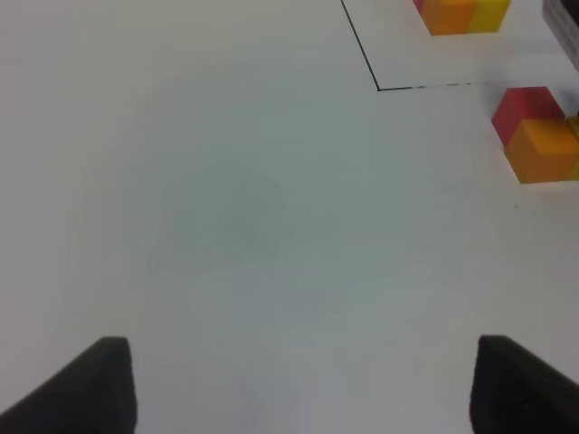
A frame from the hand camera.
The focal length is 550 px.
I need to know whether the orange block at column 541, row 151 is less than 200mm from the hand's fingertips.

No.

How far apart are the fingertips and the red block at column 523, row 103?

432mm.

